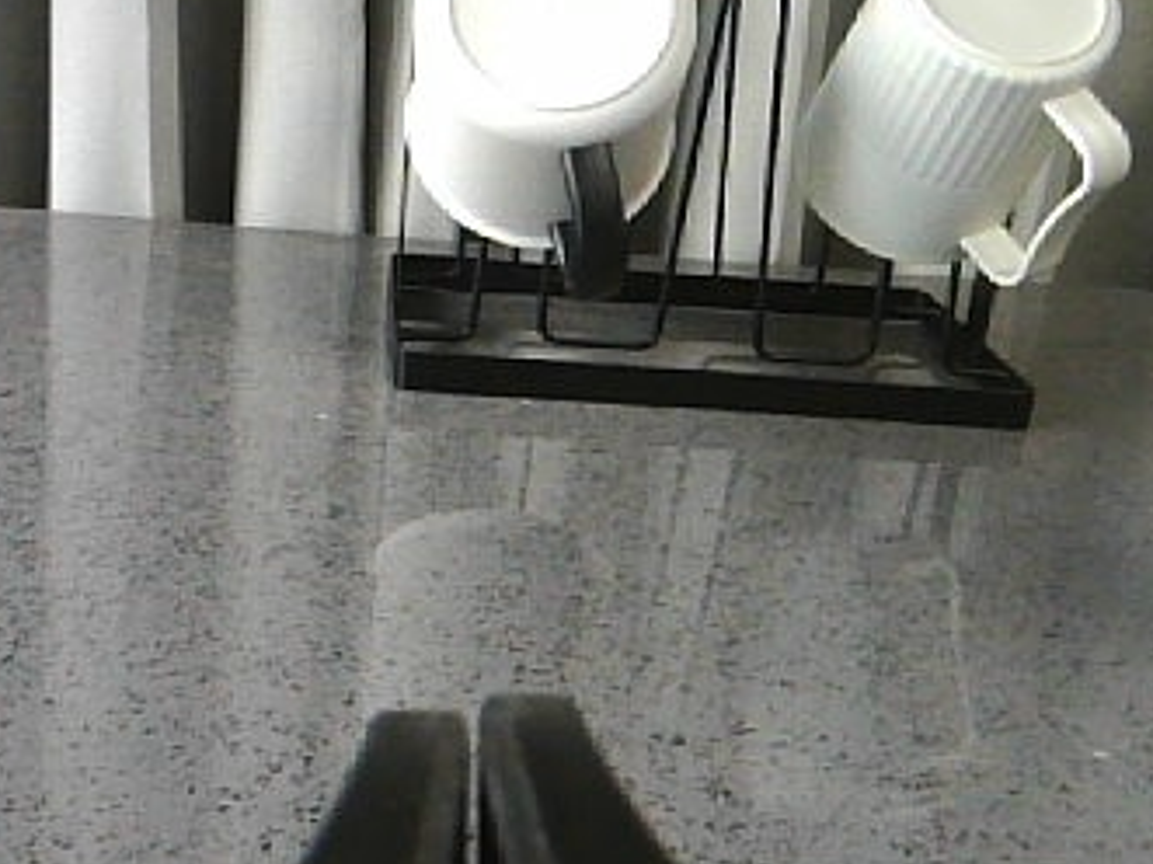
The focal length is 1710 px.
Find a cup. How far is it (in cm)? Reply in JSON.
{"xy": [952, 92], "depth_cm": 53.1}
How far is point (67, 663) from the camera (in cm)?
38.9
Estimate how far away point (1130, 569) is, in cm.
49.4
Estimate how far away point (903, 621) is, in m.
0.448
